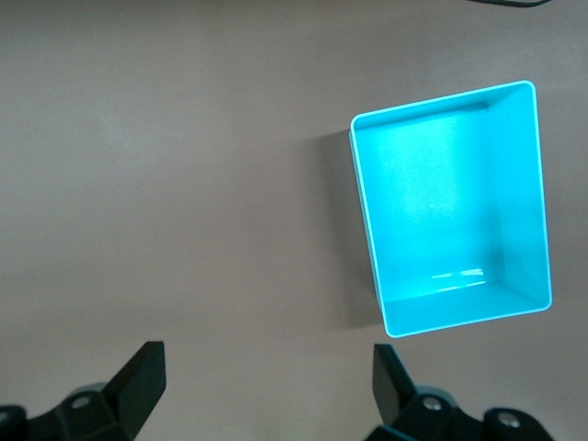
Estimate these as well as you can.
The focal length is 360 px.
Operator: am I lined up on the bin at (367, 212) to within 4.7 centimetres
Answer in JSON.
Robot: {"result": false}
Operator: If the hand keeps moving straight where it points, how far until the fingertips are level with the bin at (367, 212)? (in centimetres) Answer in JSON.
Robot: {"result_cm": 33.3}
